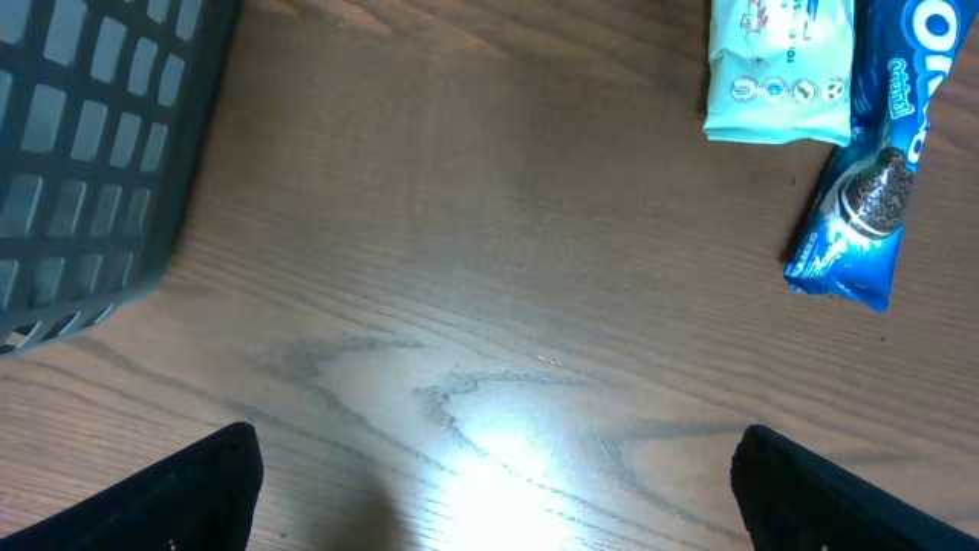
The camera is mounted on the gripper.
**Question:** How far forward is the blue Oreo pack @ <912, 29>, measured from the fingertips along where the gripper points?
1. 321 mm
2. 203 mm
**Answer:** 2.

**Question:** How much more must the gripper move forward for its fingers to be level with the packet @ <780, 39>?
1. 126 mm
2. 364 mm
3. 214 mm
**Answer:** 3.

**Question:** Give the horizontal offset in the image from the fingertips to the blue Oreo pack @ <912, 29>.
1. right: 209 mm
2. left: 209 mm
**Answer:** 1.

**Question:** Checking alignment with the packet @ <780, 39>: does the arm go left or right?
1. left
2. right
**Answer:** 2.

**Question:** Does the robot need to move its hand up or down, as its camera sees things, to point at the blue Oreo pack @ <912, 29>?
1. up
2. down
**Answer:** 1.

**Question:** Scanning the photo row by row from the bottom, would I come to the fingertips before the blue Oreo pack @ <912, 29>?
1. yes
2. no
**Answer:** 1.

